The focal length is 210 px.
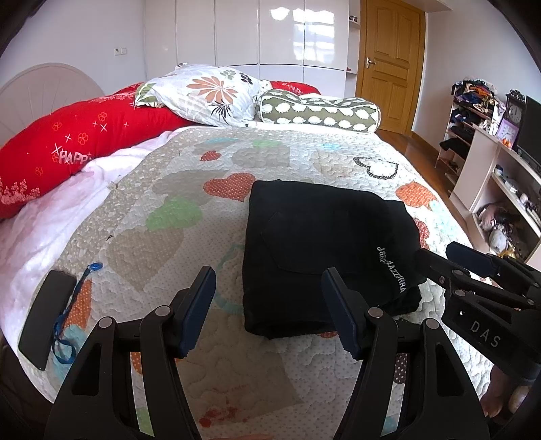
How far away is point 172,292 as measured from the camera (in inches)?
8.01

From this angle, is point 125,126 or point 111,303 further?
point 125,126

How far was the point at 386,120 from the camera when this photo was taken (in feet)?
7.783

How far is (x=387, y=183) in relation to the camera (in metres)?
0.361

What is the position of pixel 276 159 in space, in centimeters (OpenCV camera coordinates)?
(1.8, -12.9, 42.5)

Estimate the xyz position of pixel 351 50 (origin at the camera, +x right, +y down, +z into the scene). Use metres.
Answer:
(1.029, -2.098, 1.772)

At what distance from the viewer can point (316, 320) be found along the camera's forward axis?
0.155 meters

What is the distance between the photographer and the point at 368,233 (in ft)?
0.719

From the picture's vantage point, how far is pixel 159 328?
2.42 inches

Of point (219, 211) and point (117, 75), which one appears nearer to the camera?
point (219, 211)

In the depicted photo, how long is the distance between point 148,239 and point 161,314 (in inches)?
9.19

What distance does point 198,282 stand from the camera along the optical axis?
95mm

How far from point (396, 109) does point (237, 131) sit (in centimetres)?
285.8

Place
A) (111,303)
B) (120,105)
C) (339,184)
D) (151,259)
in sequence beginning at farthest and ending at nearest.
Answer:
(120,105) → (339,184) → (151,259) → (111,303)

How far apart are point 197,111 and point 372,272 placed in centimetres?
63.8

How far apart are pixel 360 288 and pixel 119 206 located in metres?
0.405

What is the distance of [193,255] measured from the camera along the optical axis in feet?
0.800

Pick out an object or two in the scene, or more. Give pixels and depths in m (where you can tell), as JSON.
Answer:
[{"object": "heart-patterned quilt", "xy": [189, 169], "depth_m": 0.407}, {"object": "black pants", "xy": [325, 250], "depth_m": 0.208}, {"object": "blue strap", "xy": [59, 326]}, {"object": "dark phone", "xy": [46, 315]}]
